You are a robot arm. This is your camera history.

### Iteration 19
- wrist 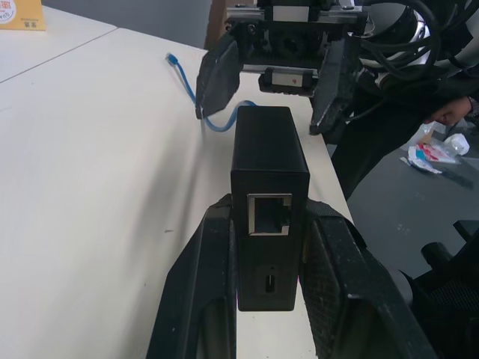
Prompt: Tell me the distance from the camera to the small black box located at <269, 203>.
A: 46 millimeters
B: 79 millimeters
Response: B

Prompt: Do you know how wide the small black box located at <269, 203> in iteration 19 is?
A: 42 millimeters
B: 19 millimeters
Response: B


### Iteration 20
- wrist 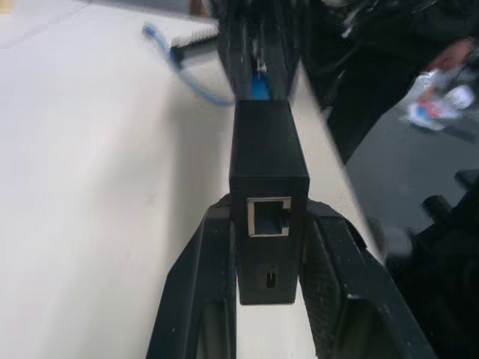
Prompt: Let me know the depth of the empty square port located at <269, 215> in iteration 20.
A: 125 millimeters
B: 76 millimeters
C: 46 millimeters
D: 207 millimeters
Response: B

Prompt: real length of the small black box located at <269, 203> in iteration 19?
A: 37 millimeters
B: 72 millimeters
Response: B

